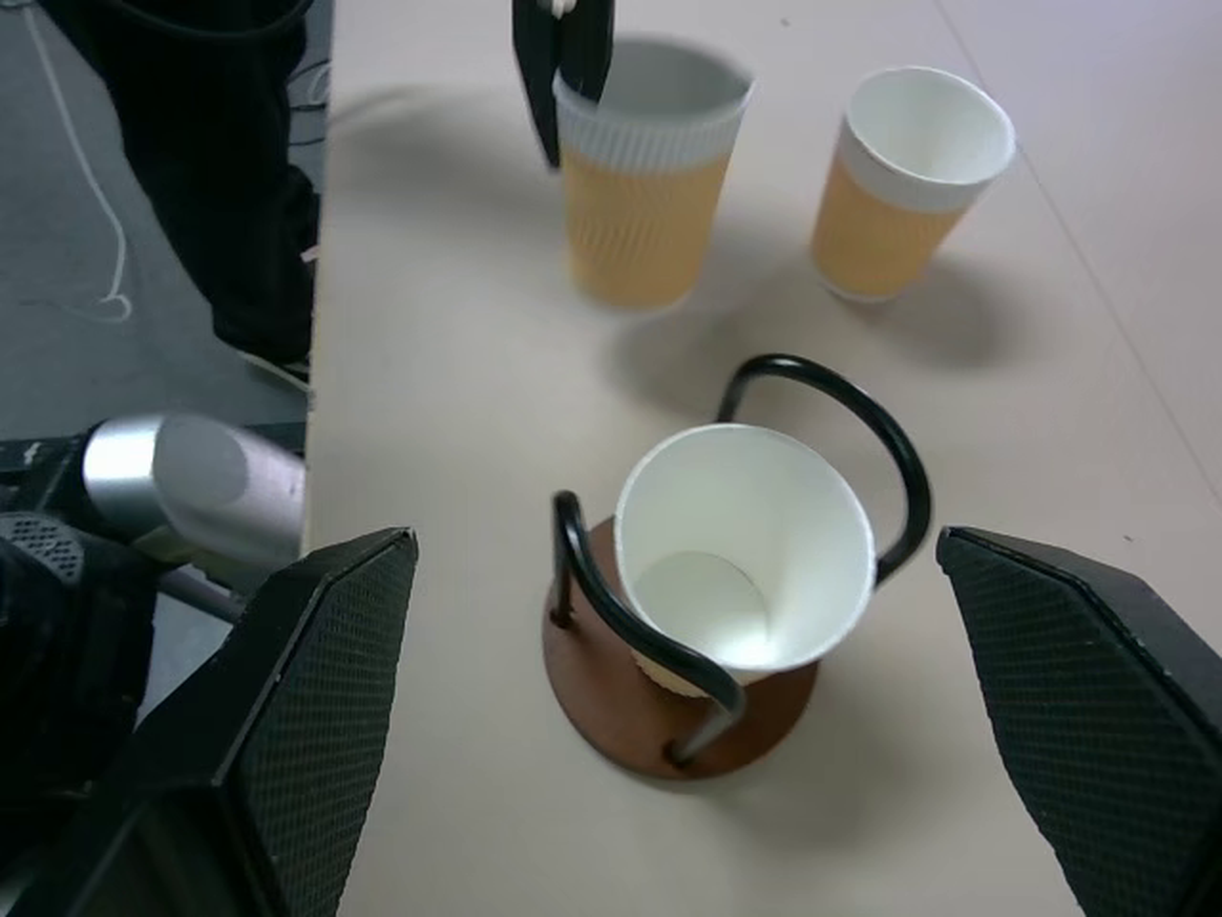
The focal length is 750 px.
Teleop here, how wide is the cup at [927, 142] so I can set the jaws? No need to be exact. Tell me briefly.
The real-world width of the cup at [927, 142] is close to 6 centimeters.
